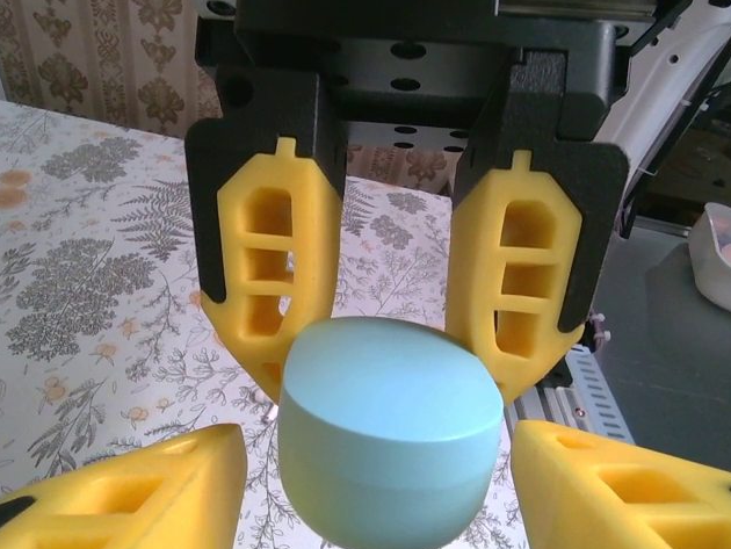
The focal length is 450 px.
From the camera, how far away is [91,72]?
2.190 feet

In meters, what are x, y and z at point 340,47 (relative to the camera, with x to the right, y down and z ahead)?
(-0.005, -0.044, 0.087)

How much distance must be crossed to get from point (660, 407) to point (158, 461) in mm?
539

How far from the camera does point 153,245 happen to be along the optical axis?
1.575 ft

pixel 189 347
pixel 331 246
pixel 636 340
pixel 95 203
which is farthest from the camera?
pixel 636 340

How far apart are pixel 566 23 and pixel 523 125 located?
0.02 meters

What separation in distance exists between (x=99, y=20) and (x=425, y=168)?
51.4 cm

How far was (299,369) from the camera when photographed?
3.16 inches

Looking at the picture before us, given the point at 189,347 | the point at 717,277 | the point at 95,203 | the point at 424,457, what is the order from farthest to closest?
the point at 717,277 > the point at 95,203 > the point at 189,347 > the point at 424,457

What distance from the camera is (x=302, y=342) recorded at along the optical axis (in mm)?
91

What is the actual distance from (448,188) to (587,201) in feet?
2.26

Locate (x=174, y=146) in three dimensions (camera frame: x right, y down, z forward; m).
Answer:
(-0.270, -0.181, 0.640)

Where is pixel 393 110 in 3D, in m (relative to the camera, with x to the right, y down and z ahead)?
(0.007, -0.043, 0.119)

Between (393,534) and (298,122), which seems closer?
(393,534)

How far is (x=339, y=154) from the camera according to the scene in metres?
0.12

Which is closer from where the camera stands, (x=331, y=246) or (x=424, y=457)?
(x=424, y=457)

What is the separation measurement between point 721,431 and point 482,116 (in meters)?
0.54

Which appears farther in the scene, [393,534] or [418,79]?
[418,79]

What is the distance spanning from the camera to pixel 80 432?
32.0 cm

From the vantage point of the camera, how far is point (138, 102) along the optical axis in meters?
0.69

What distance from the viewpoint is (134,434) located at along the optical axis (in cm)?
32.7

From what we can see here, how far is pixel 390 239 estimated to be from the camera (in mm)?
589

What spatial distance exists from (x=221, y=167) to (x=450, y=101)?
0.06 m
